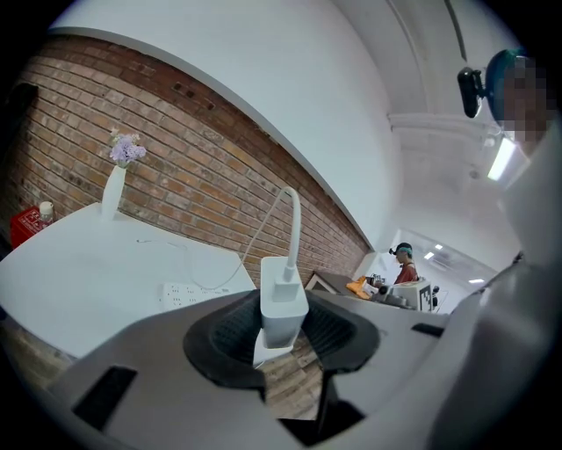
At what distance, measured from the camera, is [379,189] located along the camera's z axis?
1.386 meters

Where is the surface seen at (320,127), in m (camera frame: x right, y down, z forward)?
(0.229, -0.572, 0.656)

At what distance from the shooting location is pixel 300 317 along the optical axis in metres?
0.081

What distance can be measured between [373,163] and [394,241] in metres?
2.580

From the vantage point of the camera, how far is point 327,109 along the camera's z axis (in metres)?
0.635

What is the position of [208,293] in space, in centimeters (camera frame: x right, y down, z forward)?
(-23.8, 22.5, 37.9)

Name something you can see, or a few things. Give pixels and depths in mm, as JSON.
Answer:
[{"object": "charger", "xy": [284, 297], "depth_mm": 84}]

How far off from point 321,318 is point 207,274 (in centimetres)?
51.6

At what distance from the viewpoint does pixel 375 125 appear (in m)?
0.952

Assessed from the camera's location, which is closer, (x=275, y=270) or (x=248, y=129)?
(x=275, y=270)

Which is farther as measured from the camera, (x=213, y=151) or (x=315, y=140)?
(x=315, y=140)

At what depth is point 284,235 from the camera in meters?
0.981

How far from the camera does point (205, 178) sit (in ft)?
1.895

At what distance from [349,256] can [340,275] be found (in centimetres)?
33.4

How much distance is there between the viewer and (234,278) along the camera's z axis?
1.788ft

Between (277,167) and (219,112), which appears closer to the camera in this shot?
(219,112)

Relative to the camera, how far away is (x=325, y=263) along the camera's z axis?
1503 millimetres

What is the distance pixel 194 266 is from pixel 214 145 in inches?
21.78
